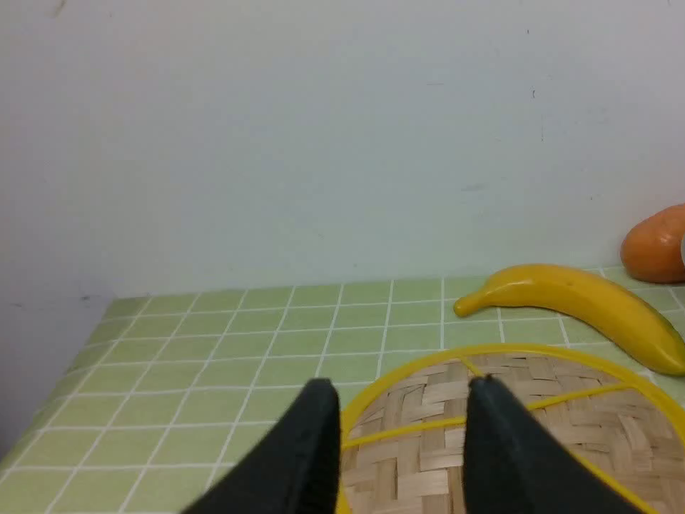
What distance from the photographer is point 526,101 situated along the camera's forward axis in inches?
18.90

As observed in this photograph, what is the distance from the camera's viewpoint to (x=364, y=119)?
0.498m

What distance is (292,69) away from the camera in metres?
0.486

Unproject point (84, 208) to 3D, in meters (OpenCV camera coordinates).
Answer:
(-0.215, -0.041, 0.561)

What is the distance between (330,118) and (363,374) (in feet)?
0.649

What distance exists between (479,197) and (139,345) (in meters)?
0.296

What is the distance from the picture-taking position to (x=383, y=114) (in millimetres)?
495

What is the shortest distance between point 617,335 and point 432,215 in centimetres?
17.7

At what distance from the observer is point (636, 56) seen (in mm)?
459

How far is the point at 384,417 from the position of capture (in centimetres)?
38.7

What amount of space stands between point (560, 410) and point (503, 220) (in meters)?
0.200

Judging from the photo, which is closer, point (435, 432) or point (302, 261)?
point (435, 432)

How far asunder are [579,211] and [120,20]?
15.02 inches

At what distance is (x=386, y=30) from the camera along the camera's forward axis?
46.5cm

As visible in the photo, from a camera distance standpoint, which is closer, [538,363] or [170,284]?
[538,363]

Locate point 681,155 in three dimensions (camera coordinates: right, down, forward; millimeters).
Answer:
(264, -80, 489)

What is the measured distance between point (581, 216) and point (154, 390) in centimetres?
35.7

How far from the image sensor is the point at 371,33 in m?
0.467

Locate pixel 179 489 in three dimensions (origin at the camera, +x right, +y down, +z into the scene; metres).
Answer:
(-0.089, 0.128, 0.363)

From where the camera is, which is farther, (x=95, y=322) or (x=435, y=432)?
(x=95, y=322)

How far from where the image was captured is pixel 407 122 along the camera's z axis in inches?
19.60
